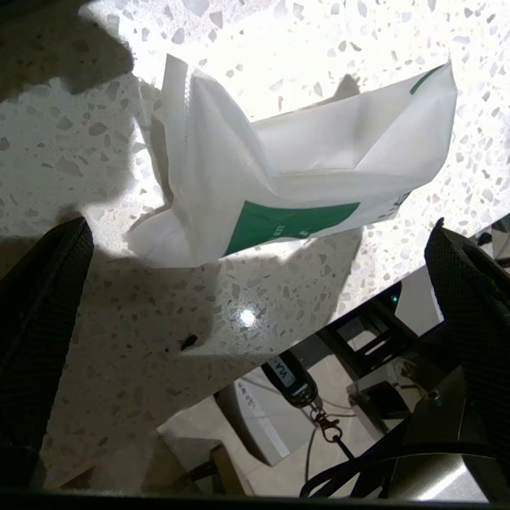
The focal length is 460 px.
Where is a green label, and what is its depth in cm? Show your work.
Position in the image: (267, 224)
Edge pixels: (234, 228), (358, 202)
Apparent size = sqrt((358 - 234)**2 + (228 - 202)**2) = 127 px
Physical size ~ 2.9 cm
Depth = focal length * physical size / apparent size = 460 * 2.9 / 127 = 10.5 cm
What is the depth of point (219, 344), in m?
0.16
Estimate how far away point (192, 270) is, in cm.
14.5
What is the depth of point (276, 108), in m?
0.14
